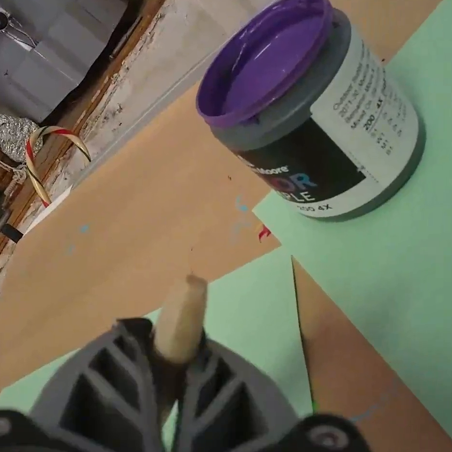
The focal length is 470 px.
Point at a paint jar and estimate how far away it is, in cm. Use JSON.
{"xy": [296, 95], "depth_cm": 16.6}
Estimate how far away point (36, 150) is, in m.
1.75
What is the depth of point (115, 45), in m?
1.65
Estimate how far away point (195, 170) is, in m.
0.34
